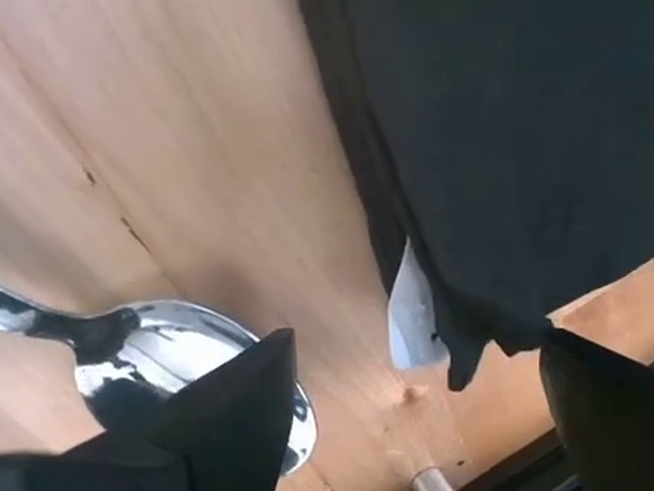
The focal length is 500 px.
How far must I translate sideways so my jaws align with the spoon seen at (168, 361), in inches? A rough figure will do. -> 2 in to the left.
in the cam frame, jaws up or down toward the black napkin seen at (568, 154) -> Up.
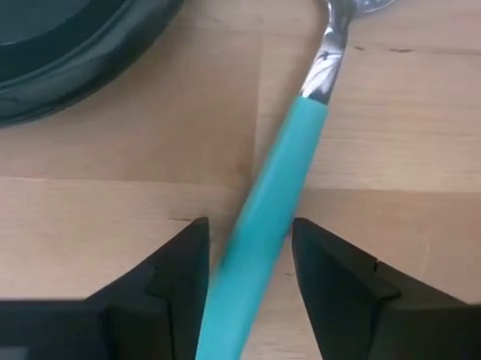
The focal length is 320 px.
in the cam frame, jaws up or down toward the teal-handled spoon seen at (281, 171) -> Up.
